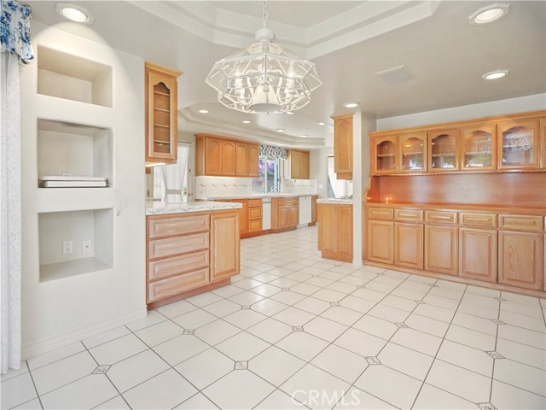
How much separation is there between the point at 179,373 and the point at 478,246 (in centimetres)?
345

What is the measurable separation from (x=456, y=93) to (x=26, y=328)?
472cm

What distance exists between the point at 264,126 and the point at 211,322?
4371 millimetres

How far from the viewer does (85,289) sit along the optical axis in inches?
89.5

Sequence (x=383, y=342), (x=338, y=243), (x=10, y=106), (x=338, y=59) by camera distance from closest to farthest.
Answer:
(x=10, y=106), (x=383, y=342), (x=338, y=59), (x=338, y=243)

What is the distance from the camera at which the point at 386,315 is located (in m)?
2.65

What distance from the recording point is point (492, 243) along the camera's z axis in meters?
3.34

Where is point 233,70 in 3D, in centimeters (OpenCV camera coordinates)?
(-23, -76, 166)

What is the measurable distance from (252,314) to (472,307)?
2133 millimetres

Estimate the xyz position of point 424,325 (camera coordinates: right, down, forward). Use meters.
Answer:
(1.28, 1.02, 2.46)

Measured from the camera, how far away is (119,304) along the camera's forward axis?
8.11ft

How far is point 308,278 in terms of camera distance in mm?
3766

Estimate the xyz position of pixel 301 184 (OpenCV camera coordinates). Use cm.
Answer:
(85, -60, 873)

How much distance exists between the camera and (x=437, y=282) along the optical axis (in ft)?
11.9

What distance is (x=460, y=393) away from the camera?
5.46ft

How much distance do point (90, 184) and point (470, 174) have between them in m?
4.45

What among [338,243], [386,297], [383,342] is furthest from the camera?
[338,243]

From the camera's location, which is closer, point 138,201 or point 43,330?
point 43,330

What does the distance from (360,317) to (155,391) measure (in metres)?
1.74

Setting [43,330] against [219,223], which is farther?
[219,223]

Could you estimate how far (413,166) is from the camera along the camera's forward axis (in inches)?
165

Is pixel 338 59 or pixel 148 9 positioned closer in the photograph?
pixel 148 9

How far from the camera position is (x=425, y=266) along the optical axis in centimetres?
383
